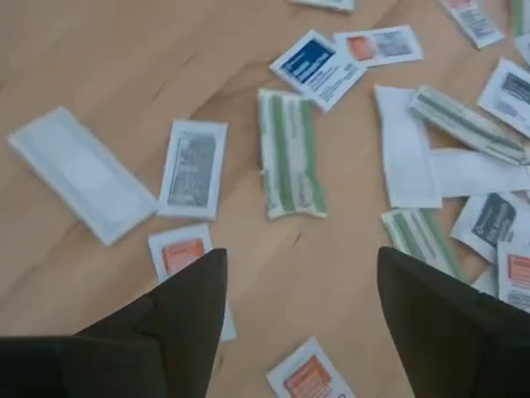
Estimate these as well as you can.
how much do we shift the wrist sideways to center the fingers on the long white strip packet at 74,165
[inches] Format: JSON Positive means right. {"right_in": -4.7}
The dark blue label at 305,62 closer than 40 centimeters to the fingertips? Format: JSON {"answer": true}
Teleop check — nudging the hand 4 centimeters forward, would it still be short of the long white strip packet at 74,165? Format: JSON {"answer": true}
